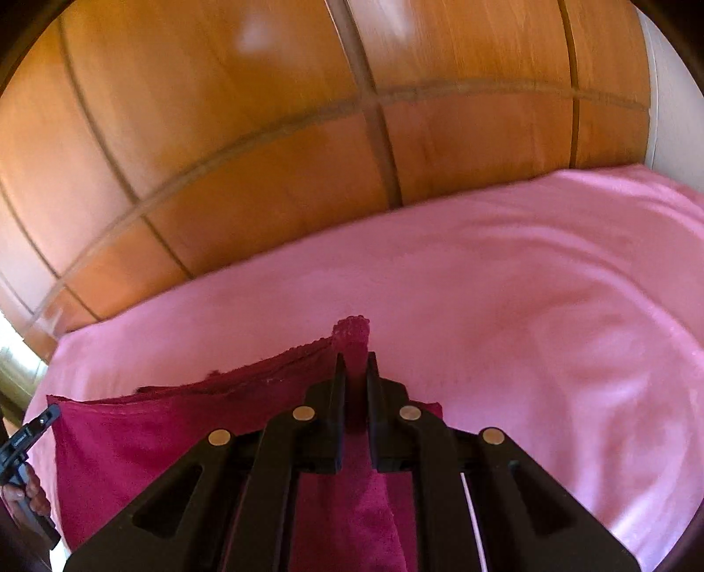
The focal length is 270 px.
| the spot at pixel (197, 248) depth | 41 cm |
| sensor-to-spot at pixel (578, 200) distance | 30 cm |
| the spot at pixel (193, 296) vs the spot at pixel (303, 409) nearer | The spot at pixel (303, 409) |
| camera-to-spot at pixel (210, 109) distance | 26 cm |
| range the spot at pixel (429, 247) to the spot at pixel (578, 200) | 28 cm |
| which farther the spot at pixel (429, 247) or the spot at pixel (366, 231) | The spot at pixel (366, 231) |
